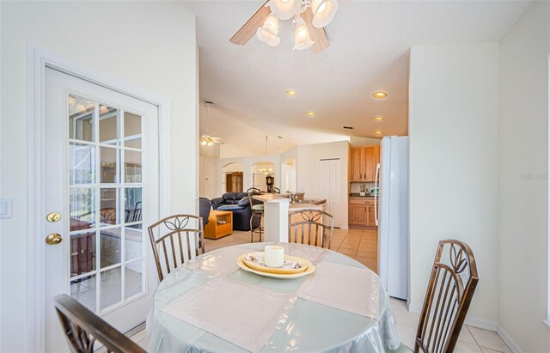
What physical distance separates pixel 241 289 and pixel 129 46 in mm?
1933

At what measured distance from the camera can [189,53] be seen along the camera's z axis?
223 centimetres

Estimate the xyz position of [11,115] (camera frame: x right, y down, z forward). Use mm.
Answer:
(-1393, -323, 1181)

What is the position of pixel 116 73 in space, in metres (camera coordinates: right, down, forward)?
(-1.16, -0.76, 1.64)

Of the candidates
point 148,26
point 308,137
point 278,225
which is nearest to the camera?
point 148,26

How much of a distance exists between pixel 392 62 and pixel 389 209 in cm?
162

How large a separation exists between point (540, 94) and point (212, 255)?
238cm

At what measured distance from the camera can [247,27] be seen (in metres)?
1.57

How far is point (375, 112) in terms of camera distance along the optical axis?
13.2 feet

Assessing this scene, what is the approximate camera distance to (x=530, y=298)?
1531mm

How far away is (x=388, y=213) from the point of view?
2512 mm

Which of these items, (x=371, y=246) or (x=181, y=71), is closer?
(x=181, y=71)

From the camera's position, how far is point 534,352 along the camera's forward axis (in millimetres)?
1477

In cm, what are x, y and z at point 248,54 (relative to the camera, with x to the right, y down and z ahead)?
(-30, -141, 258)

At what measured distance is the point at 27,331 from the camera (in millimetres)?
1246

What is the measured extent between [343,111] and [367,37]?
2.05 metres

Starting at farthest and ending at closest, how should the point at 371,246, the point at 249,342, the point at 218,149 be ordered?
the point at 218,149 → the point at 371,246 → the point at 249,342

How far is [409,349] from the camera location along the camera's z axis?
105 centimetres

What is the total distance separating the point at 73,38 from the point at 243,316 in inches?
75.2

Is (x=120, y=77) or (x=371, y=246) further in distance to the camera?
(x=371, y=246)

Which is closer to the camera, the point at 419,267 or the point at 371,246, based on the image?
the point at 419,267

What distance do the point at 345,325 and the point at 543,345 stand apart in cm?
166

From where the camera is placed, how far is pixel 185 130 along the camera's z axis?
2.22 meters
